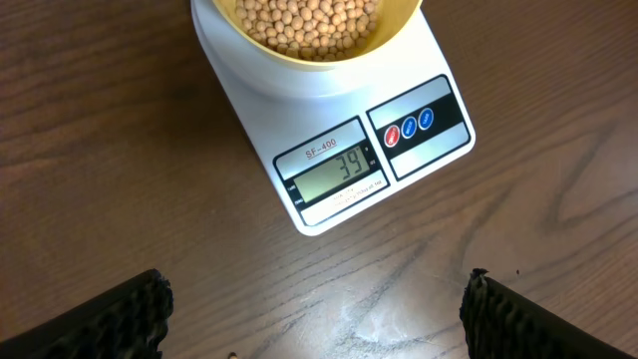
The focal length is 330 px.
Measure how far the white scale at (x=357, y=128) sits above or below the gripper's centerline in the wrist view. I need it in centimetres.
up: 0.5 cm
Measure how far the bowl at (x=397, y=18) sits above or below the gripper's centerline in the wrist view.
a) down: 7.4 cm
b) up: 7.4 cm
b) up: 7.4 cm
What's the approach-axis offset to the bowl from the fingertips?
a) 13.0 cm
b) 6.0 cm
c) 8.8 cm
a) 13.0 cm
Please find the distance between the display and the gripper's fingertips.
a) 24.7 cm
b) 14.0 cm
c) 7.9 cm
b) 14.0 cm
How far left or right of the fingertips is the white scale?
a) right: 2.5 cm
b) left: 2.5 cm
a) right: 2.5 cm
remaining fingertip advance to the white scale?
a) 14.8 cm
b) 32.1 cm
a) 14.8 cm
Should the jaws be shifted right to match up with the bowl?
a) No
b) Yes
b) Yes
